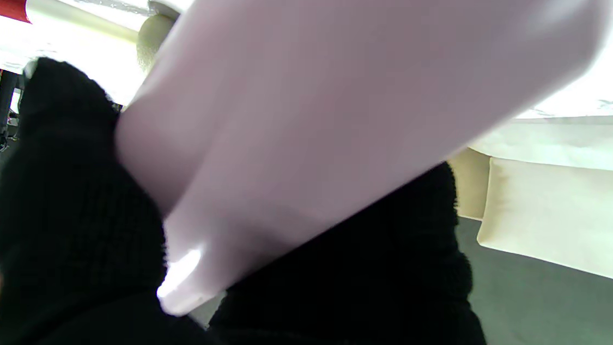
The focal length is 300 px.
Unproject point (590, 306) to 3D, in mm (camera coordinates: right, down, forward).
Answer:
(387, 182, 411)

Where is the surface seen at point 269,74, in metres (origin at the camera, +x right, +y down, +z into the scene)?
(-0.008, -0.021, 0.065)

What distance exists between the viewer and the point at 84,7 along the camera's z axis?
0.291 metres

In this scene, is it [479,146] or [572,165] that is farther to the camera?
[479,146]

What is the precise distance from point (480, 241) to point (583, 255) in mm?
126

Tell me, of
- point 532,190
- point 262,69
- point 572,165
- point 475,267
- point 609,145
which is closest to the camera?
point 262,69

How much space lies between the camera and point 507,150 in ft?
1.593

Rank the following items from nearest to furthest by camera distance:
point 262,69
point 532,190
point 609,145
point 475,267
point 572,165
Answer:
point 262,69 < point 609,145 < point 572,165 < point 532,190 < point 475,267

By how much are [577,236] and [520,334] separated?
16.8 centimetres

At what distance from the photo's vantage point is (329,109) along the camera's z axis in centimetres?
6.8

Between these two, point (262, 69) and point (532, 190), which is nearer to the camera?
point (262, 69)

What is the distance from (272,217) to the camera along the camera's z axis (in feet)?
0.264

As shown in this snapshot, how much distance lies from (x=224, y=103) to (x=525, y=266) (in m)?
0.556

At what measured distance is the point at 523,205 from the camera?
1.546 feet

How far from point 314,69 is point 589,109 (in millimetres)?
364

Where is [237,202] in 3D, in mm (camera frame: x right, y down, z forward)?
(-18, 8, 77)

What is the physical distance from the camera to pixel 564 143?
1.430 ft

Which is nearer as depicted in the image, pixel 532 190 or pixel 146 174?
pixel 146 174

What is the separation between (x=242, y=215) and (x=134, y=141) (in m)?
0.032

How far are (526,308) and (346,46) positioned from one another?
0.559m

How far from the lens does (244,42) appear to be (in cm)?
6.4

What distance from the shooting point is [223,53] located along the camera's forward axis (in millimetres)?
65

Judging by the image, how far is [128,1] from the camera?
26.6 centimetres
